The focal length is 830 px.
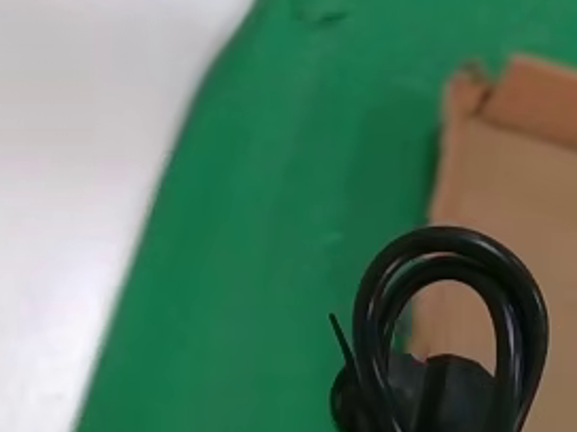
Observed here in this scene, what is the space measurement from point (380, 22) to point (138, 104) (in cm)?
15.8

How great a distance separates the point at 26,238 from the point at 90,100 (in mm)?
88

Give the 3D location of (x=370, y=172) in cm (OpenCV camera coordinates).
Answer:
(4.7, -2.4, 47.1)

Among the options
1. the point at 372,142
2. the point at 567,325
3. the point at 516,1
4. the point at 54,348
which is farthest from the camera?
the point at 516,1

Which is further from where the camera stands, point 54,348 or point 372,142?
point 372,142

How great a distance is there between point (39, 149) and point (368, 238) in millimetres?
180

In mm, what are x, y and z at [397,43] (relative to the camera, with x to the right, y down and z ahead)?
(68, -106, 514)

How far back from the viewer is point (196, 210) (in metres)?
0.45

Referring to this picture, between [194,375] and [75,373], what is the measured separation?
0.06 metres

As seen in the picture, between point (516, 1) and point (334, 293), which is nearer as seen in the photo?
point (334, 293)

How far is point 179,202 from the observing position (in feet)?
1.47

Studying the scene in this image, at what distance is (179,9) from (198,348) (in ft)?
0.69

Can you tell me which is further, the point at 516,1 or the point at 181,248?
the point at 516,1

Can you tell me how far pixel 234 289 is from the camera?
43.0 cm

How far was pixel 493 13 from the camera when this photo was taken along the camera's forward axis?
1.759 ft

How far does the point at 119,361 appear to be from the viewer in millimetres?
407

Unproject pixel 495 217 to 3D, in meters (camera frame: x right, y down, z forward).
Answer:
(0.118, 0.001, 0.467)

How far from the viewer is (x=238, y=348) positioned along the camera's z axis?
0.42 meters

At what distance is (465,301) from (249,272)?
11.3cm

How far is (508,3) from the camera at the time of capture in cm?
54.3

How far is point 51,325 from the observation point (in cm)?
41.4

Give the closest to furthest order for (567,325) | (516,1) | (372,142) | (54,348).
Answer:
(54,348), (567,325), (372,142), (516,1)

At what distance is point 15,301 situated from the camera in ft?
1.37
